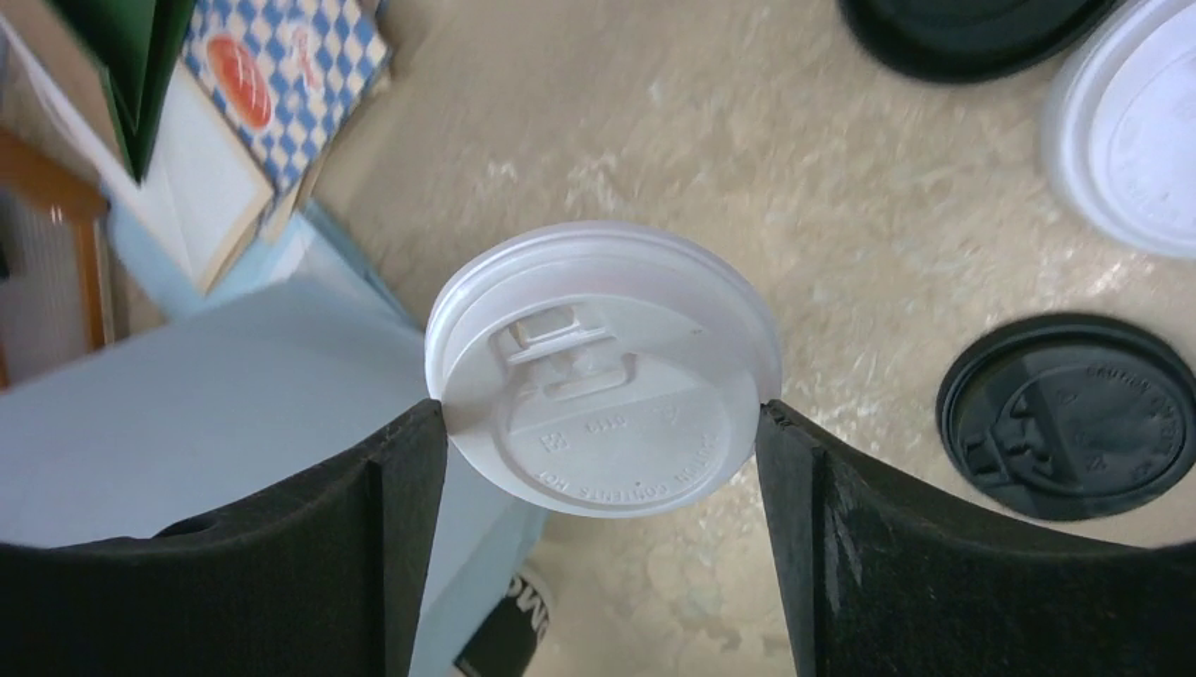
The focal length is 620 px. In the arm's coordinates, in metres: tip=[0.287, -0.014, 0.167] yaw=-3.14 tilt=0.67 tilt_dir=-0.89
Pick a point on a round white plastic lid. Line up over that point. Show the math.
Round white plastic lid: at (604, 367)
Where the gripper would land: (602, 410)
Error right in the picture ≈ 0.002 m
Error up in the picture ≈ 0.013 m
Picture right, in the arm's axes = (cos(yaw), sin(yaw)) = (cos(-3.14), sin(-3.14)) = (-1.000, -0.002)
Picture up, in the arm's axes = (-sin(yaw), cos(yaw)) = (0.002, -1.000)
Move = error right × picture right + error up × picture up = 0.002 × (-1.000, -0.002) + 0.013 × (0.002, -1.000) = (-0.002, -0.013) m
Target = tip + move = (0.287, -0.014) + (-0.002, -0.013) = (0.285, -0.027) m
Distance to move = √((-0.002)² + (-0.013)²) = 0.013 m
Already lined up (within 0.02 m)? 0.013 < 0.02, so yes
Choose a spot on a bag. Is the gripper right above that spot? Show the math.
Bag: at (212, 411)
Where the gripper would land: (602, 410)
Error right in the picture ≈ -0.211 m
Error up in the picture ≈ -0.061 m
Picture right, in the arm's axes = (cos(yaw), sin(yaw)) = (cos(-3.14), sin(-3.14)) = (-1.000, -0.002)
Picture up, in the arm's axes = (-sin(yaw), cos(yaw)) = (0.002, -1.000)
Move = error right × picture right + error up × picture up = -0.211 × (-1.000, -0.002) + (-0.061) × (0.002, -1.000) = (0.211, 0.061) m
Target = tip + move = (0.287, -0.014) + (0.211, 0.061) = (0.498, 0.047) m
Distance to move = √(0.211² + 0.061²) = 0.220 m
Lined up (within 0.02 m)? 0.220 ≥ 0.02, so no
